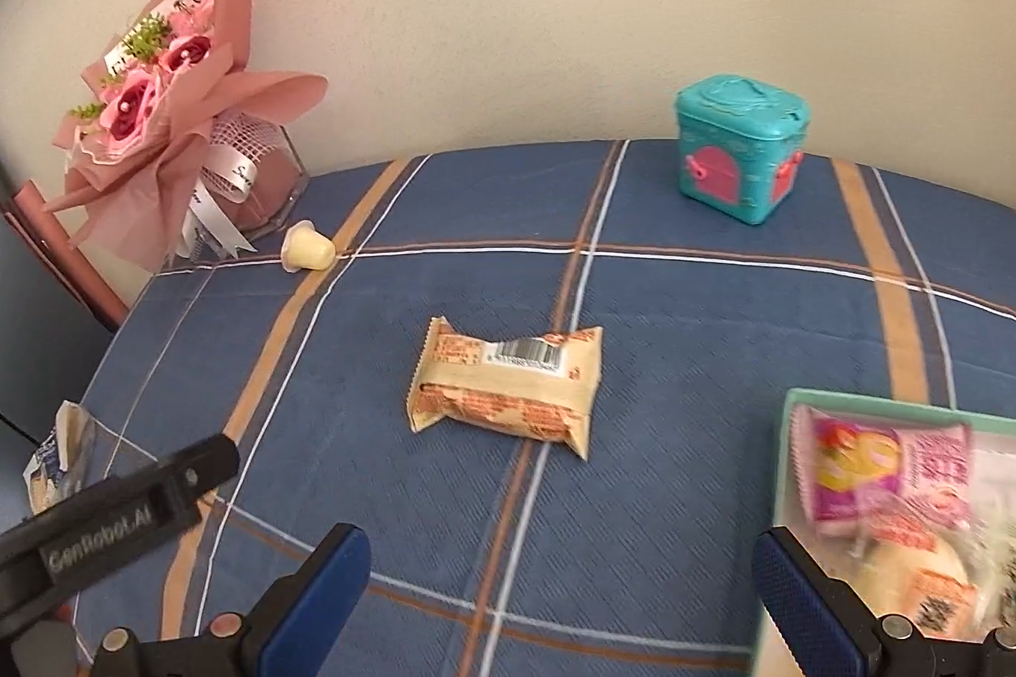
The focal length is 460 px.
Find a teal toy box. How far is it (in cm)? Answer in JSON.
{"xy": [742, 134], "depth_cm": 23.0}
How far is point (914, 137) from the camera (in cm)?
28.5
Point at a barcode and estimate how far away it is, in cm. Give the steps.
Pixel: (530, 353)
Opposite edges: (487, 346), (561, 358)
Size in pixels = √((561 − 487)² + (358 − 346)²) = 75 px
True size ≈ 3.6 cm
Distance = focal length × true size ÷ size in pixels = 460 × 3.6 ÷ 75 = 22.1 cm
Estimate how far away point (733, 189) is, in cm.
27.3
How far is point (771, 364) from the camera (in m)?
0.228
